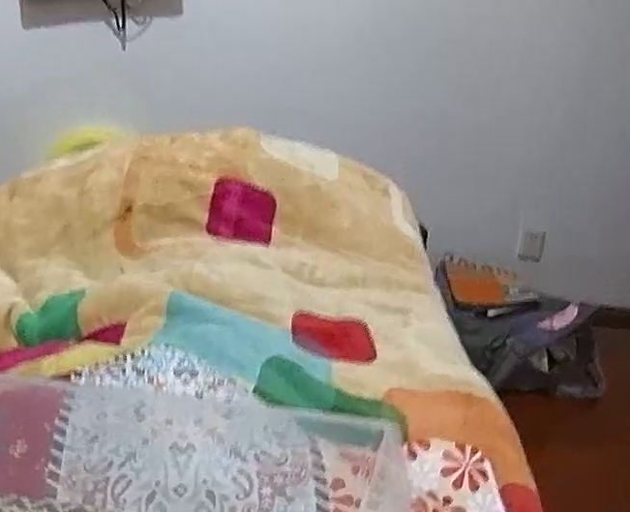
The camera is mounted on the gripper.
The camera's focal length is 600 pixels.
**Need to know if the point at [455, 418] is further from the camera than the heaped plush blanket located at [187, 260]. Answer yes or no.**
No

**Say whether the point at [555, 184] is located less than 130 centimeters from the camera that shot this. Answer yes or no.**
No

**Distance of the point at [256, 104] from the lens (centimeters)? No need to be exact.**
Roughly 154 centimeters

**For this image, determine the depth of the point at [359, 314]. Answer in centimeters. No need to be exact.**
Roughly 66 centimeters

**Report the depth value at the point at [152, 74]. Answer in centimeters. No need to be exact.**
Roughly 147 centimeters

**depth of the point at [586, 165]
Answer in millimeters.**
Roughly 1700 millimeters

